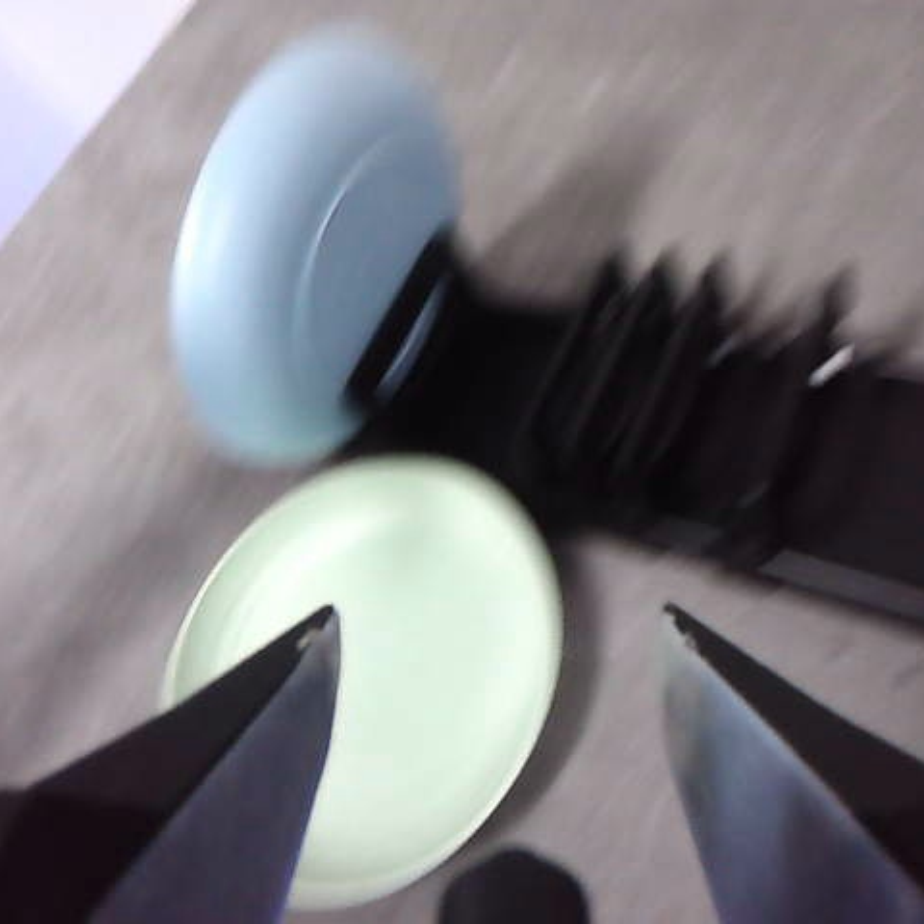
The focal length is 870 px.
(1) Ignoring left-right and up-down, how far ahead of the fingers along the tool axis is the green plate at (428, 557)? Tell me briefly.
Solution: 27.9 cm forward.
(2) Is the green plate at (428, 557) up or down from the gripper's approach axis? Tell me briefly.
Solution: Move the gripper down.
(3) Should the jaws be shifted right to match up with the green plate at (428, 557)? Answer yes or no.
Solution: no
